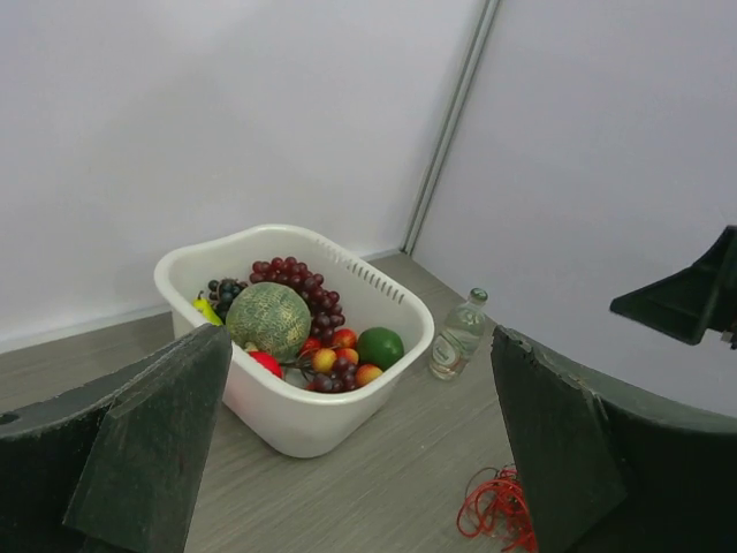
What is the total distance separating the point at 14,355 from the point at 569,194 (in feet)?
2.973

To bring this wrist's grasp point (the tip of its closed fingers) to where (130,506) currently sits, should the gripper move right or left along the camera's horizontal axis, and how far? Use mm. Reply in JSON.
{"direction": "left", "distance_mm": 43}

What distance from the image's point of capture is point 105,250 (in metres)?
0.645

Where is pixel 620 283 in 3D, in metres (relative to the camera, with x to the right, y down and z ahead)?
(0.441, 0.009, 0.791)

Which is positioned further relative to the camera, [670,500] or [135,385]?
[135,385]

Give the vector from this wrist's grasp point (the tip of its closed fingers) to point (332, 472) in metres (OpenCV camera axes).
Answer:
(-0.044, 0.225, 0.416)

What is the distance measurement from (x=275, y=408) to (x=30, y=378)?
0.332 m

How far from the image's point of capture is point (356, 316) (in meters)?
0.737

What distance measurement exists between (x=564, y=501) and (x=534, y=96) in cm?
88.3

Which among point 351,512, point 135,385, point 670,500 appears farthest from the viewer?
point 351,512

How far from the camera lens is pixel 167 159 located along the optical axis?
0.632 m

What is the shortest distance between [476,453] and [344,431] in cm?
21.0

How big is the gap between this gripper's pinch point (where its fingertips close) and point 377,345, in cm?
51.0

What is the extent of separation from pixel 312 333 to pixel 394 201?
1.439 ft

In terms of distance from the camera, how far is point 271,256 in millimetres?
758

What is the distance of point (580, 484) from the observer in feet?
0.289

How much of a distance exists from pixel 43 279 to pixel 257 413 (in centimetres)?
35.6

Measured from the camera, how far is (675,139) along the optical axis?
2.277 ft

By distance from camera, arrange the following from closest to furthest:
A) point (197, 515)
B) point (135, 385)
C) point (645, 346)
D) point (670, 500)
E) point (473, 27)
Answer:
point (670, 500), point (135, 385), point (197, 515), point (645, 346), point (473, 27)

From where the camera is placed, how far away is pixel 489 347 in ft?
2.844

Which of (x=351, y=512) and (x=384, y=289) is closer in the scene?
(x=351, y=512)

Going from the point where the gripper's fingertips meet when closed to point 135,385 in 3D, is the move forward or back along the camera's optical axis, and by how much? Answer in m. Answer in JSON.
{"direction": "back", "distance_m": 0.058}

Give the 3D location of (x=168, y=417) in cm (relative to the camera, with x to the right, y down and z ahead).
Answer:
(-4.6, 3.2, 10.3)

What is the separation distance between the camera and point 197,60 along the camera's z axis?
1.920ft

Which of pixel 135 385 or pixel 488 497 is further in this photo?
pixel 488 497

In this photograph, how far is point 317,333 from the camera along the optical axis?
0.704 m

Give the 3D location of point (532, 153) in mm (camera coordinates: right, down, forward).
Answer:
(313, -241, 866)
